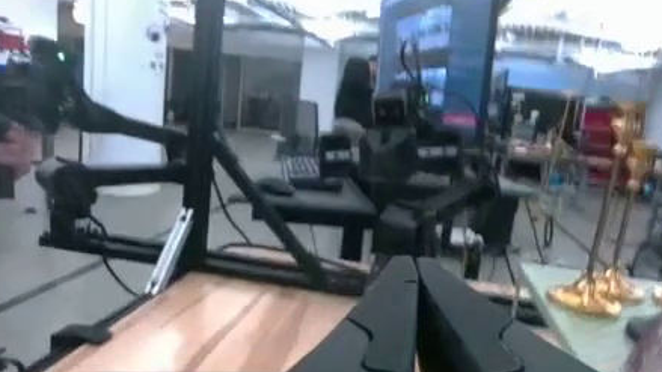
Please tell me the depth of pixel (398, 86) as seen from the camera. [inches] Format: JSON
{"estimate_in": 28.0}

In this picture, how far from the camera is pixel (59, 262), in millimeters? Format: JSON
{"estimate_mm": 2780}

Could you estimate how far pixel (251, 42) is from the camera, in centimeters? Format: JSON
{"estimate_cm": 484.1}

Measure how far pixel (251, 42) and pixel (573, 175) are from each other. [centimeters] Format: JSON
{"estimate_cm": 341.2}

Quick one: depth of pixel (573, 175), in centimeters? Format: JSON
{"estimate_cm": 463.8}

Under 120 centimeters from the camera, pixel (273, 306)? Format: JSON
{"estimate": true}

